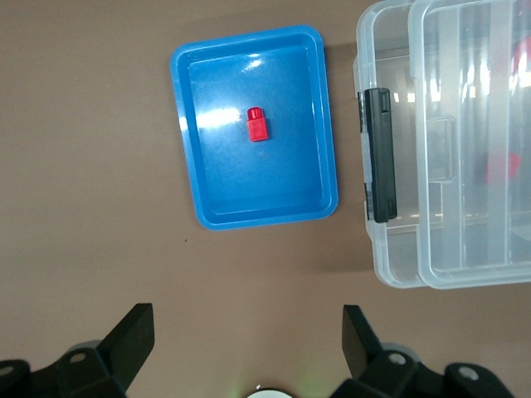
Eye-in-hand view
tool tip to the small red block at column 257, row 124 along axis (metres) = 0.414
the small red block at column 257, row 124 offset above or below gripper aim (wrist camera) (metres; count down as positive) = -0.163
